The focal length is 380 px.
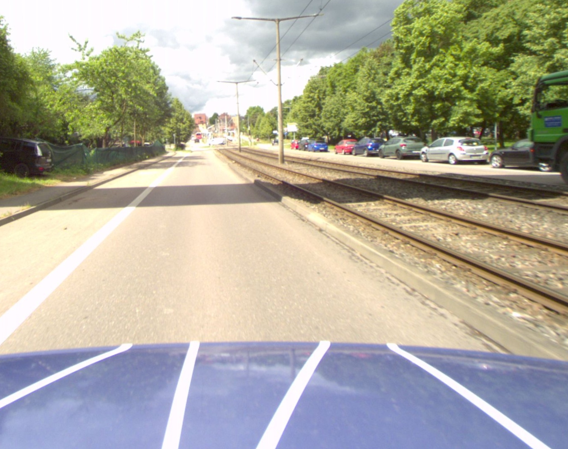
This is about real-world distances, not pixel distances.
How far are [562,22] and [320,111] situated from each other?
40.4 m

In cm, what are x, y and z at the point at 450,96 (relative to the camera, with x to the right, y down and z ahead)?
(1122, -911, 2919)

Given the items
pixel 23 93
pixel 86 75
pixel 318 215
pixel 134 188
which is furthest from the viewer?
pixel 86 75

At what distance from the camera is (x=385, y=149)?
29693 mm

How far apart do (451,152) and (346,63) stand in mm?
47556

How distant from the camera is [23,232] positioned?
703 centimetres

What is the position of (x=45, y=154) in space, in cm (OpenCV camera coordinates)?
(-1007, -276, 1433)

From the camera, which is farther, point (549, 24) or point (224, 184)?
point (549, 24)

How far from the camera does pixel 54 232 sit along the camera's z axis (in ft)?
23.2

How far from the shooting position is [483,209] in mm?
9167

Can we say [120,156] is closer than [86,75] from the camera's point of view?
No

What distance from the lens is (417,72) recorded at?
27696 mm

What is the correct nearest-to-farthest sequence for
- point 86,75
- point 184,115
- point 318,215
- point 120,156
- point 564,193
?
point 318,215
point 564,193
point 86,75
point 120,156
point 184,115

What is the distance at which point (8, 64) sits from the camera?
13.9 m

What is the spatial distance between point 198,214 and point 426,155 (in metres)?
18.9

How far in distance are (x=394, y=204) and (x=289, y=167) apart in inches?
505

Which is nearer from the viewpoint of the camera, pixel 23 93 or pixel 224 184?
pixel 224 184

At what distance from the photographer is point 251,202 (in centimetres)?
1021

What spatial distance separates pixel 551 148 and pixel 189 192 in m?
10.4

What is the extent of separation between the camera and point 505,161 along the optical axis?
62.4 feet

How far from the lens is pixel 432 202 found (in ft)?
34.4

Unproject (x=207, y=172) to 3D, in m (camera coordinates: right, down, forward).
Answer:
(-4.08, -2.64, 19.69)

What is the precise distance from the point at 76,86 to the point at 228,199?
1970 centimetres
